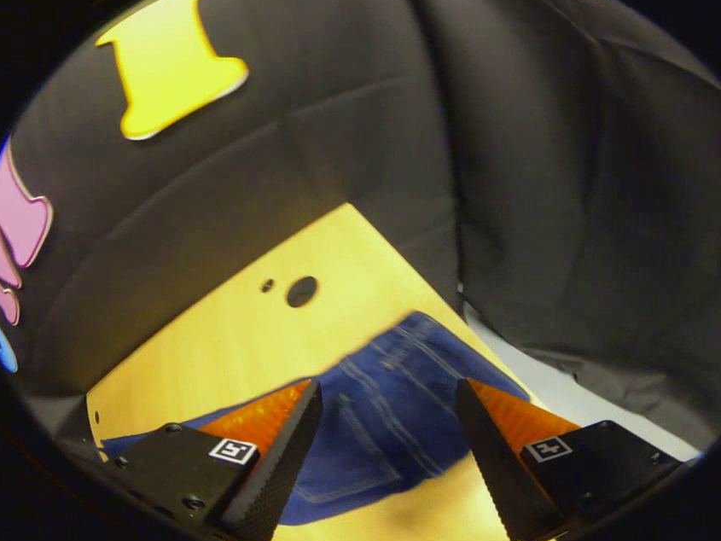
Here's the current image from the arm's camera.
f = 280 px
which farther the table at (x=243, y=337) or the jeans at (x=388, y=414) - the table
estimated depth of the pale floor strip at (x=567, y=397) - 553 mm
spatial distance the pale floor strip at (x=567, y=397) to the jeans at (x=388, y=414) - 771 mm
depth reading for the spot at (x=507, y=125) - 302 mm
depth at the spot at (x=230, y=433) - 79 mm
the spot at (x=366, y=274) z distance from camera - 294 mm
